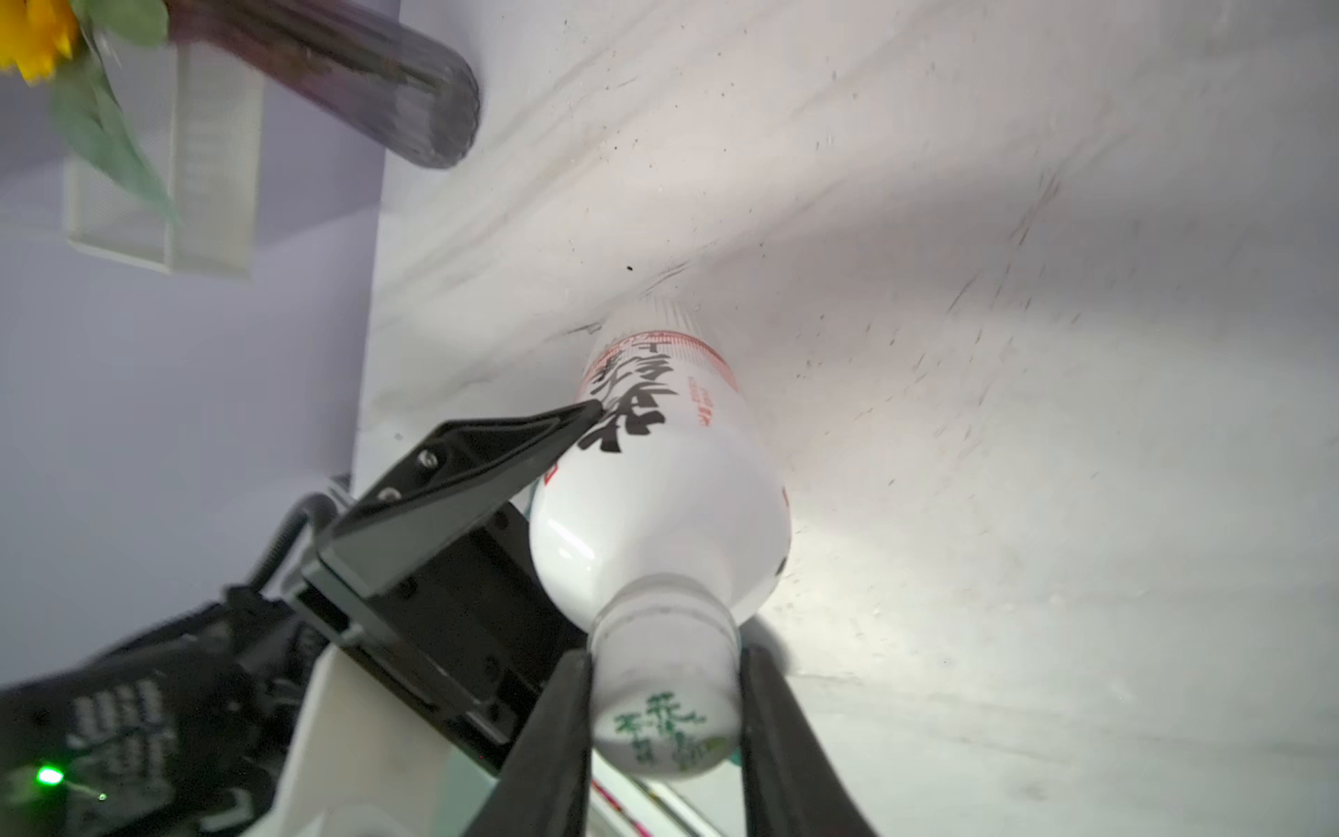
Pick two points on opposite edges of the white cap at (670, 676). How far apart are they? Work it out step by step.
Actual span ≈ 2.6 cm
Opposite edges: (593, 676), (738, 676)
Span in pixels = 738 - 593 = 145 px
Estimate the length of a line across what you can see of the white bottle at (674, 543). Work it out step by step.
Actual span ≈ 7.0 cm
Opposite edges: (532, 507), (780, 571)
Span in pixels = √((780 - 532)² + (571 - 507)²) = 256 px
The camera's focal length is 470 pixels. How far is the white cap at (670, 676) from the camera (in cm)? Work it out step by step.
Distance from the camera = focal length × actual span / span in pixels = 470 × 2.6 / 145 = 8.4 cm
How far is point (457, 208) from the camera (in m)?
0.46
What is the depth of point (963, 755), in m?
0.22
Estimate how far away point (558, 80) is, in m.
0.38
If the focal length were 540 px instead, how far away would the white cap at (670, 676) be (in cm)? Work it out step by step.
Distance from the camera = focal length × actual span / span in pixels = 540 × 2.6 / 145 = 9.7 cm
